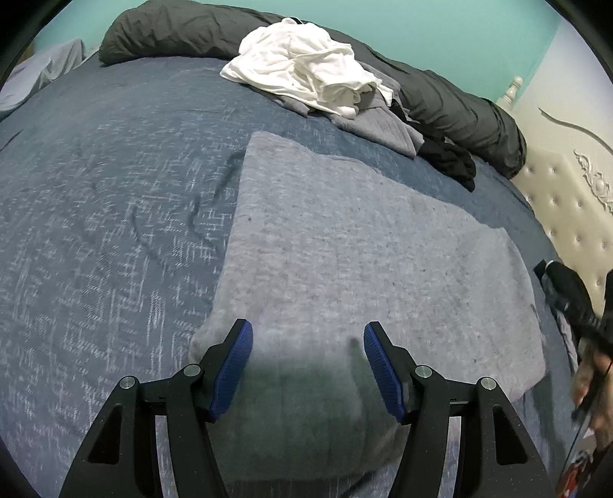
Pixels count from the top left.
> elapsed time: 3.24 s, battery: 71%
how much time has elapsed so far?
3.24 s
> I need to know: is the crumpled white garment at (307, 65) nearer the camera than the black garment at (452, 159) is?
yes
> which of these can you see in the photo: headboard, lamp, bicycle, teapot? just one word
headboard
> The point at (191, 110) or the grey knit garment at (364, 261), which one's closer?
the grey knit garment at (364, 261)
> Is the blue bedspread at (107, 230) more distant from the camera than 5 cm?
yes
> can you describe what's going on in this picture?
a gripper with two black fingers is held over a bed, with a grey piece of fabric spread out in front of it. more clothes are piled further back, next to a long dark grey roll of bedding. there's a tufted cream headboard on the right and a pale green wall behind.
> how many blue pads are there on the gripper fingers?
there are two blue pads.
